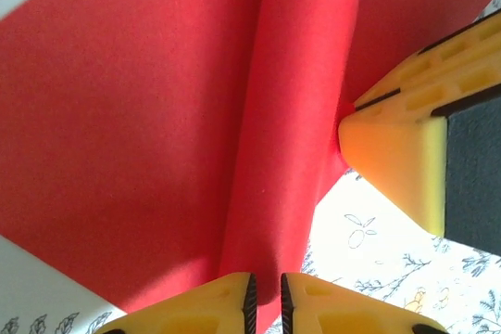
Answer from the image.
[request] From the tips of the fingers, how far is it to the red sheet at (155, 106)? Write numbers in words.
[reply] five centimetres
